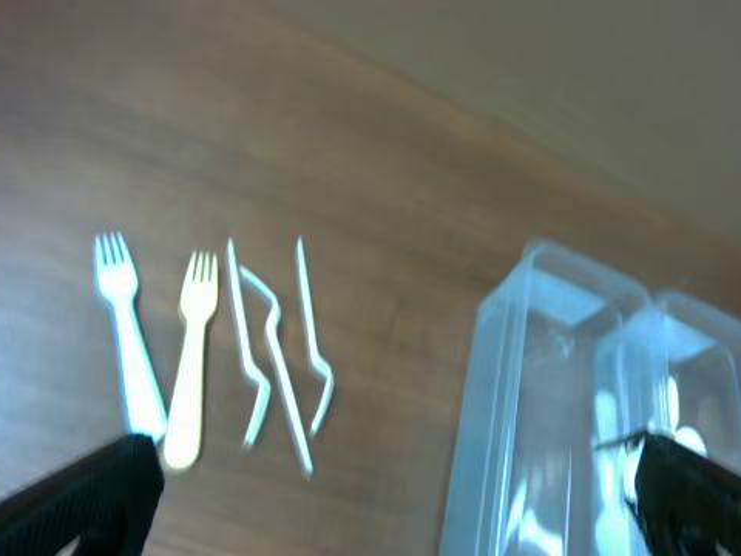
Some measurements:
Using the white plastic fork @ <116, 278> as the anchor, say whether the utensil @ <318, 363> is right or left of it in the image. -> right
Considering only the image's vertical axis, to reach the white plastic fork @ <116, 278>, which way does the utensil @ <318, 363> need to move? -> up
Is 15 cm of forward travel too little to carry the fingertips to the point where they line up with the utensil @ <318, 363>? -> yep
